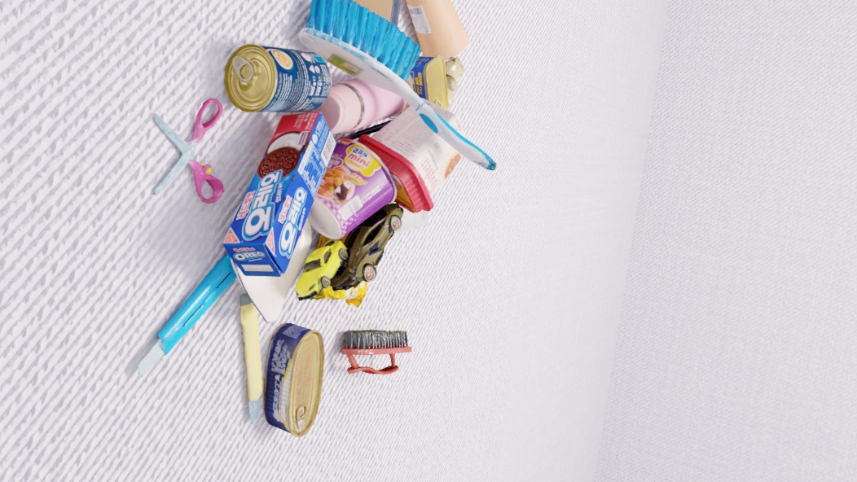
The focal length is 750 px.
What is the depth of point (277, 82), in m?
0.831
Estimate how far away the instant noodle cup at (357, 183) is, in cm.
98.9
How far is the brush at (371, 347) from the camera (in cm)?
116.6
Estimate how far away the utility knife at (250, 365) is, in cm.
95.0
